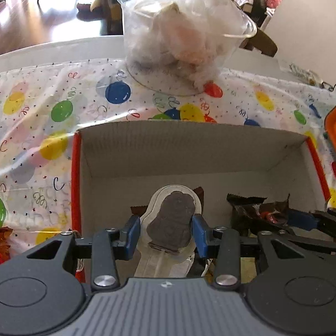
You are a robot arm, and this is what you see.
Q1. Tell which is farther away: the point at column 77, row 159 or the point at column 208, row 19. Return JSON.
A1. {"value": "point at column 208, row 19"}

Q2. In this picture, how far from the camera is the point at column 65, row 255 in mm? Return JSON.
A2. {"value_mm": 72}

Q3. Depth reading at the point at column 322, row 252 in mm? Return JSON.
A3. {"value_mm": 113}

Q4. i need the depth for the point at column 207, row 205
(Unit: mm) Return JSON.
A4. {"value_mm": 272}

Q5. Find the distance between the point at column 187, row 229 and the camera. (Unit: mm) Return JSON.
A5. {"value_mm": 152}

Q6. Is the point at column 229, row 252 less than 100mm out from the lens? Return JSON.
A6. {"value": true}

